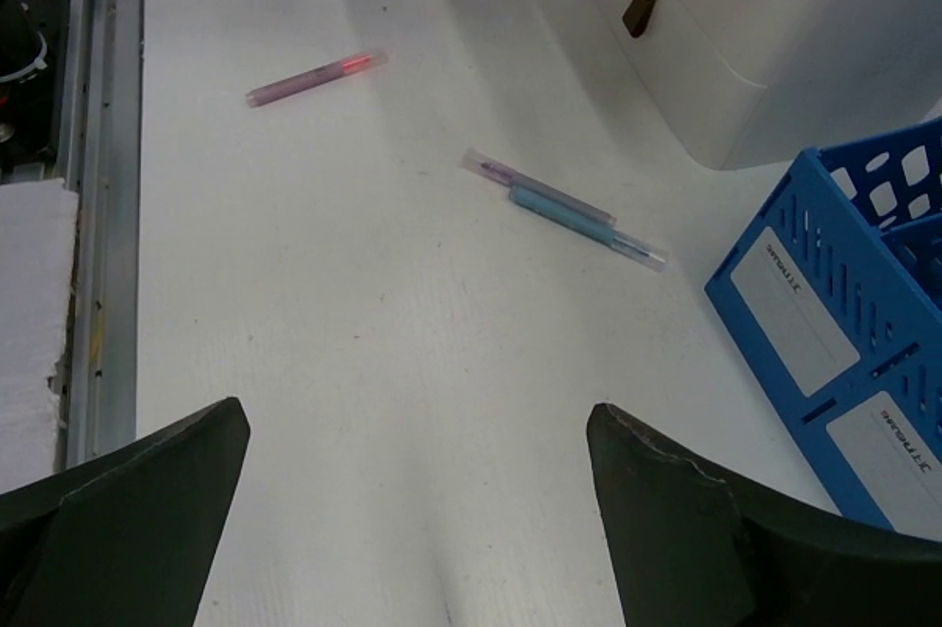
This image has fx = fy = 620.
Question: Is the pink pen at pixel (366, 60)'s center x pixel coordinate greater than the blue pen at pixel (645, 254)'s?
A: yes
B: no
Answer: B

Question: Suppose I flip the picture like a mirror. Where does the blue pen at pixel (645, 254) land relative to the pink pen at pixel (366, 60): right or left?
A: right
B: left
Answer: B

